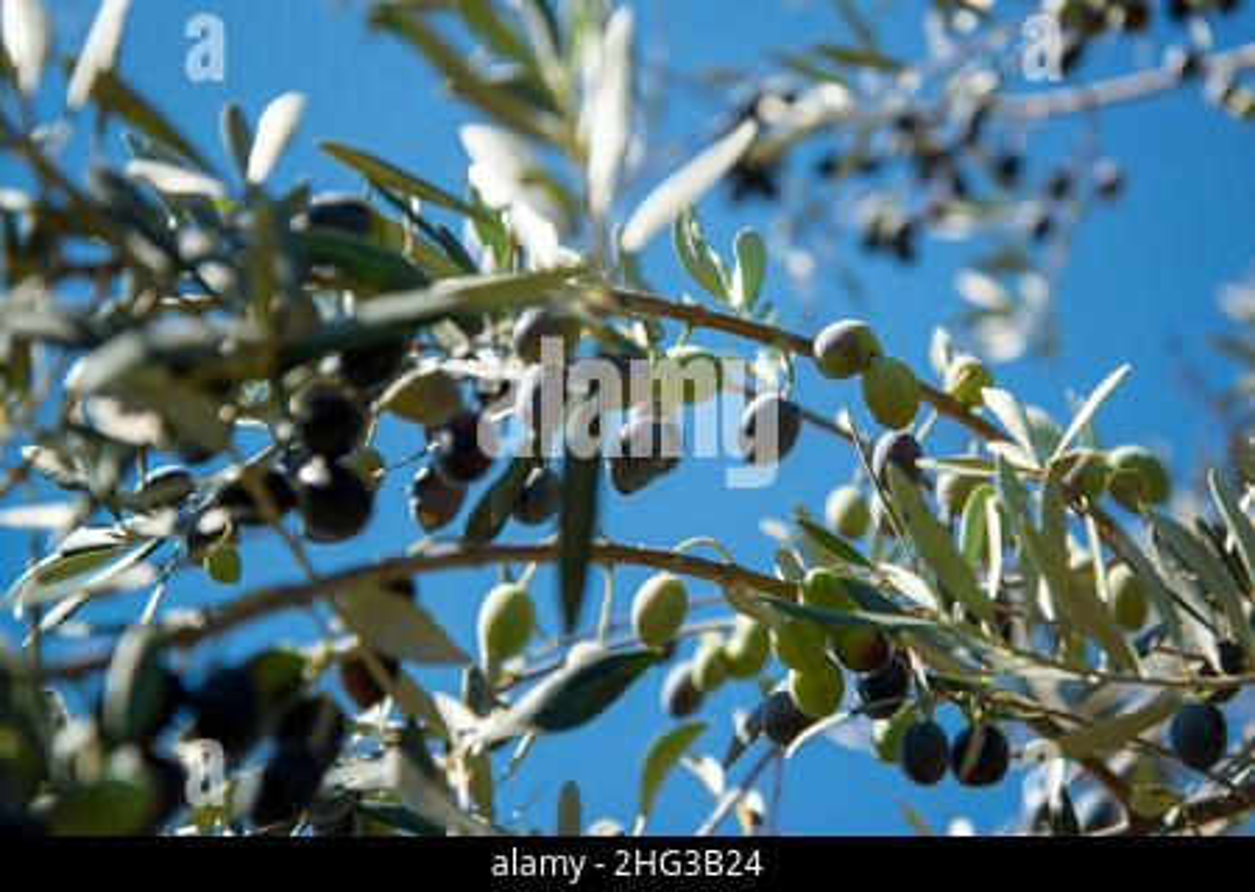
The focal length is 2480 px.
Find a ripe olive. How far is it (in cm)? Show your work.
Pixel: (285, 784)
Opposite edges: (257, 823), (310, 751)
Size in pixels = √((310 − 257)² + (823 − 751)²) = 89 px
True size ≈ 2.2 cm
Depth = focal length × true size / size in pixels = 2480 × 2.2 / 89 = 61.3 cm
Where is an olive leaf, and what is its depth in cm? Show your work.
Pixel: (570, 695)
Opposite edges: (481, 740), (656, 656)
Size in pixels = √((656 − 481)² + (740 − 656)²) = 194 px
True size ≈ 5.0 cm
Depth = focal length × true size / size in pixels = 2480 × 5.0 / 194 = 63.9 cm
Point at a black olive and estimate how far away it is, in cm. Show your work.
Pixel: (227, 712)
Opposite edges: (227, 670), (230, 754)
Size in pixels = √((230 − 227)² + (754 − 670)²) = 84 px
True size ≈ 1.9 cm
Depth = focal length × true size / size in pixels = 2480 × 1.9 / 84 = 56.1 cm
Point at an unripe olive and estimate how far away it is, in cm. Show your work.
Pixel: (506, 620)
Opposite edges: (497, 659), (514, 583)
Size in pixels = √((514 − 497)² + (659 − 583)²) = 78 px
True size ≈ 2.3 cm
Depth = focal length × true size / size in pixels = 2480 × 2.3 / 78 = 73.1 cm
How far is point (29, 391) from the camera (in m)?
0.594
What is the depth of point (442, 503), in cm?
73.7
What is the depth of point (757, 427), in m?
0.796
